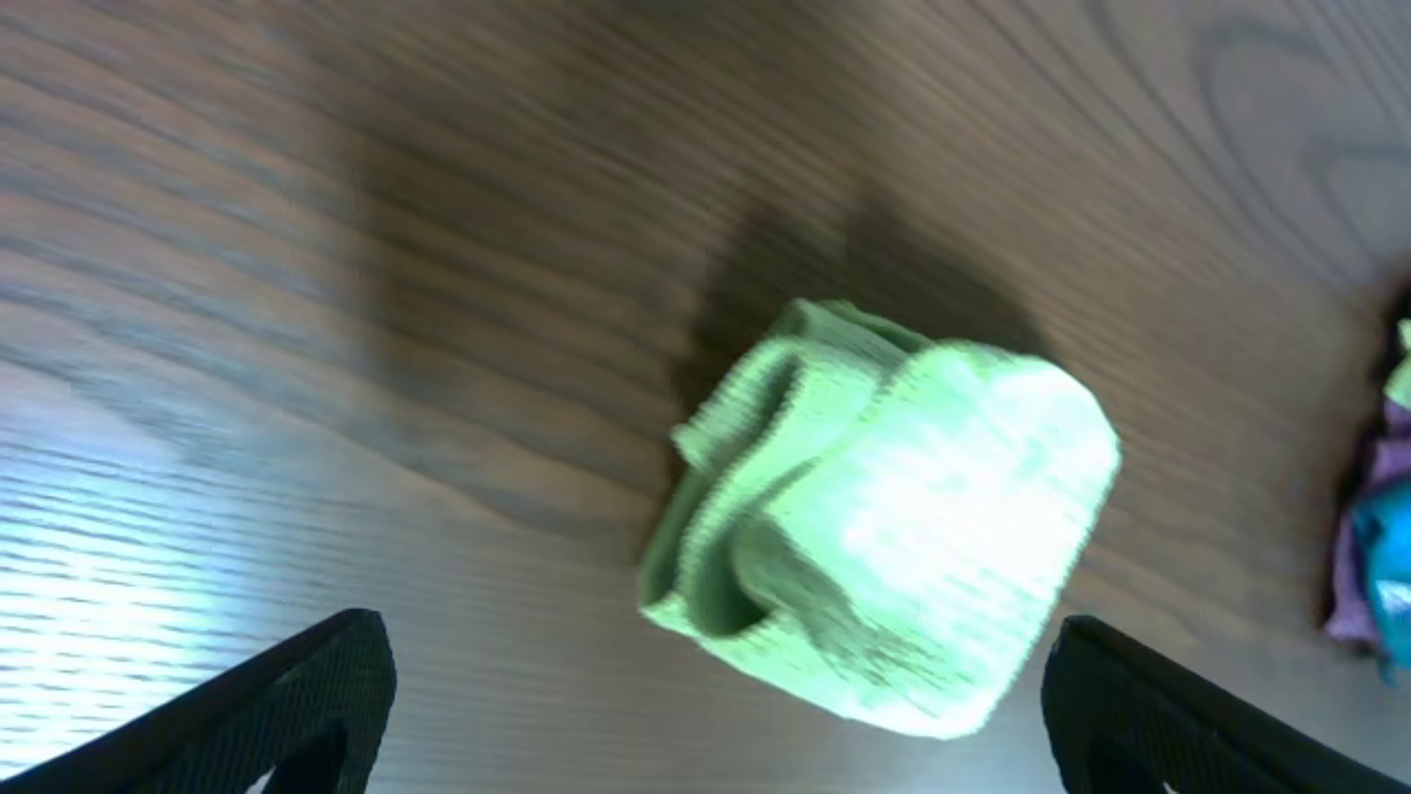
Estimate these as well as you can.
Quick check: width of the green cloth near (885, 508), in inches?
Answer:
4.0in
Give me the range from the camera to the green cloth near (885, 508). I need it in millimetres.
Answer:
203mm
